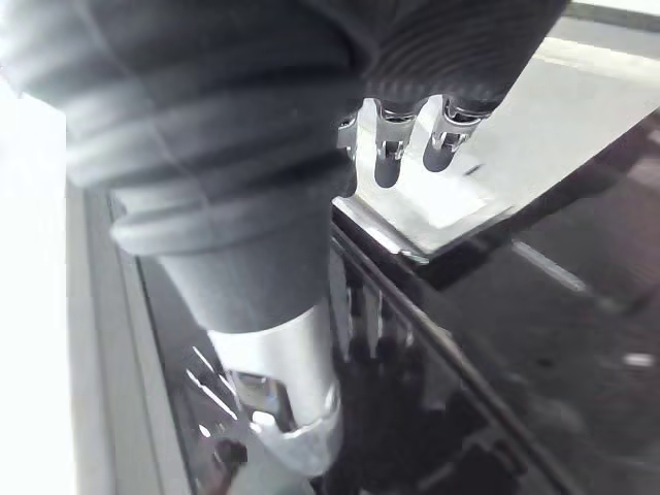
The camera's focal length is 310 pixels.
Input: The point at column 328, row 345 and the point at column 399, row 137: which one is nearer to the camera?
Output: The nearer one is the point at column 328, row 345.
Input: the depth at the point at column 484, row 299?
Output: About 5.9 inches.
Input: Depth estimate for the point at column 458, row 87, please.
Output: 3.1 inches, roughly.
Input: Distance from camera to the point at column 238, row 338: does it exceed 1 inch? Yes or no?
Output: yes
